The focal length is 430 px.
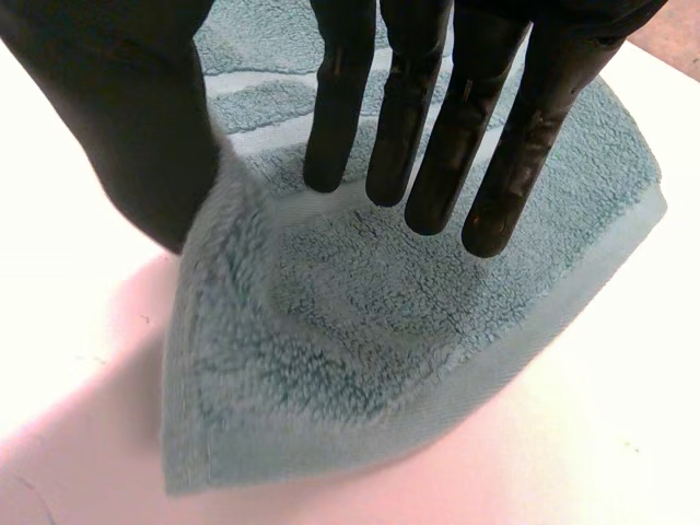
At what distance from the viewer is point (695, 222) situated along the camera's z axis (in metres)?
0.267

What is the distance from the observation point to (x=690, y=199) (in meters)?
0.292

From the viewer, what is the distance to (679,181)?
308mm

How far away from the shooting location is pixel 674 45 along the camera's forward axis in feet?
1.884

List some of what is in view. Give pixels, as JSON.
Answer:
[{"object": "towel", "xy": [361, 328]}]

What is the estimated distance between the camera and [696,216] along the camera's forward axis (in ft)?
0.905
